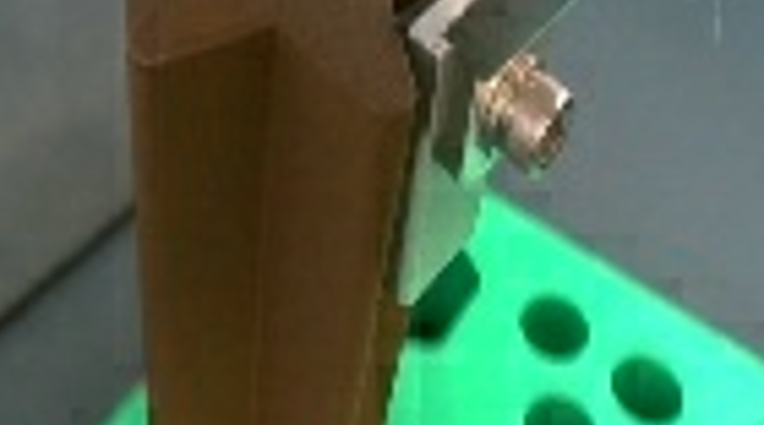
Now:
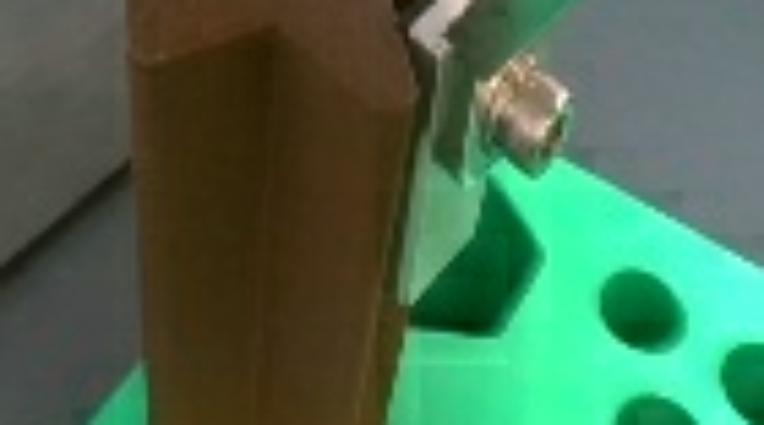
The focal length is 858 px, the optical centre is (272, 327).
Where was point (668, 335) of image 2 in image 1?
[573, 347]
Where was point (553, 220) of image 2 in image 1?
[491, 257]
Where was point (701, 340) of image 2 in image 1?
[598, 352]
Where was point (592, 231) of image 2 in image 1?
[520, 263]
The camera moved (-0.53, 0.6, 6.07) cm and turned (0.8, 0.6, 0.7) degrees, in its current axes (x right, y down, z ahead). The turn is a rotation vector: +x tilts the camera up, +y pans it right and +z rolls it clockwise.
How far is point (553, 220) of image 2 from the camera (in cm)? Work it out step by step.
Match in image 1: (491, 257)
Lens distortion: small, but non-square pixels can throw off triangulation
Estimated depth ≈ 23.4 cm
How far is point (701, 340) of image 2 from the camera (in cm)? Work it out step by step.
Match in image 1: (598, 352)
Lens distortion: small
Corrected for the turn = (598, 352) rotated by (-0.8, -0.6, -0.7) degrees = (588, 360)
Shift in x = 588 − 701 = -113 px
Pixels from centre = 588 − 272 = 316 px
Depth = (focal length × move right − pixels from centre × move ahead) / shift = (858 × (-0.53) − 316 × 6.07) / (-113) = (-454.74 − 1918.12) / (-113) = -2372.86 / (-113) = 21.0 cm
